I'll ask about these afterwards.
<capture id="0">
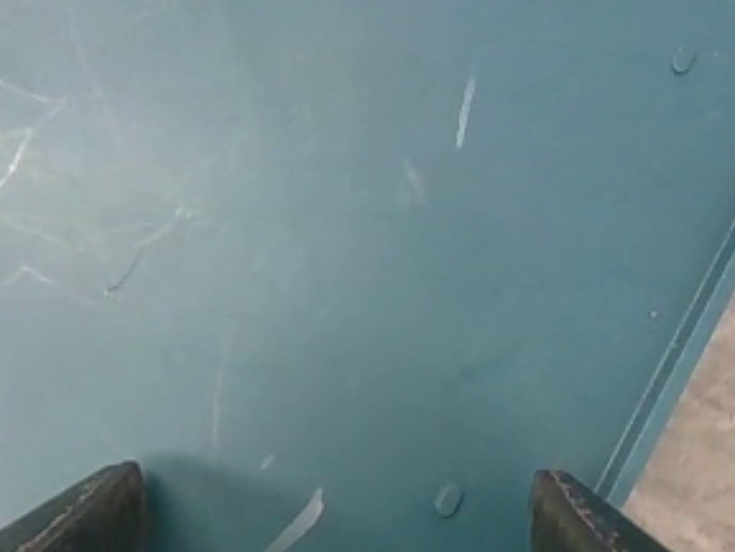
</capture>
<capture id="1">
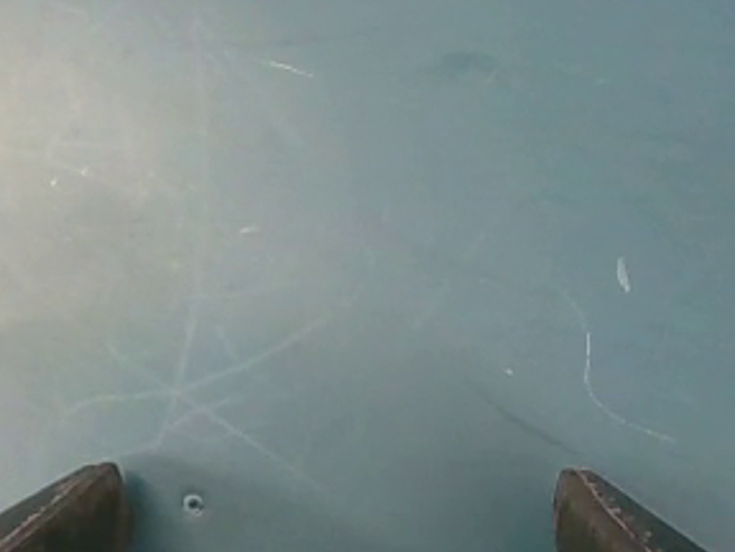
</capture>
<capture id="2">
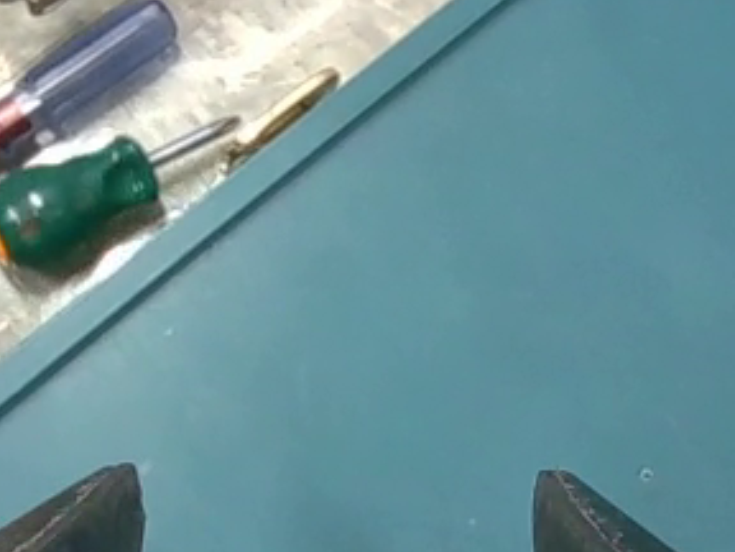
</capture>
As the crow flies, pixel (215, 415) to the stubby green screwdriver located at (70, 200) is 17.3 cm.
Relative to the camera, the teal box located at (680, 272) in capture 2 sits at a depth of 24.2 cm.
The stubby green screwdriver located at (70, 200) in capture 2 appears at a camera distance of 36.2 cm.
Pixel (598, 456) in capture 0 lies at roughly 15.7 cm from the camera.
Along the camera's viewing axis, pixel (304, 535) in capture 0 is 15.3 cm out.
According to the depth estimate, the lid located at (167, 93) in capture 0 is 16.0 cm from the camera.
